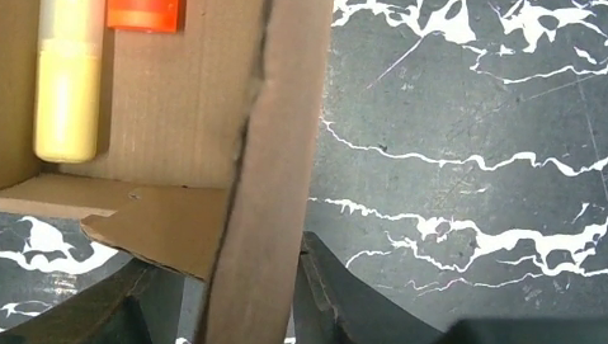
From the viewpoint of this photo, the point at <72, 306> is 8.9 centimetres away.
The distance from the camera to the point at <436, 149> is 24.5 centimetres.
Of the two, the point at <410, 271> and the point at <8, 121>, the farther is the point at <410, 271>.
The distance separating the point at <493, 17> and the point at <72, 306> is roughly 21.2 centimetres.
The camera sees the point at <561, 154> at a depth of 25.5 centimetres.
From where the picture was taken, the point at <94, 27> is about 19.9 centimetres away.
The point at <493, 17> lies at roughly 24.1 centimetres from the camera.
